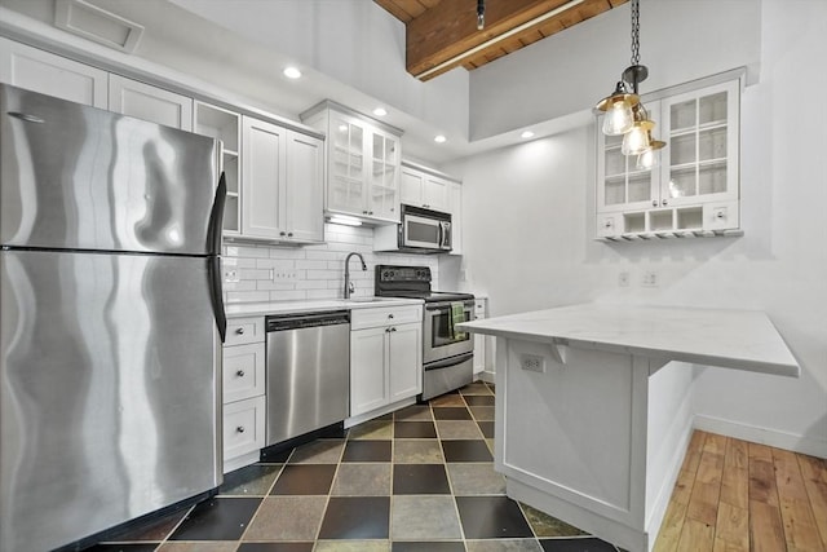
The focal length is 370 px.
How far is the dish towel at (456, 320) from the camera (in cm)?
345.2
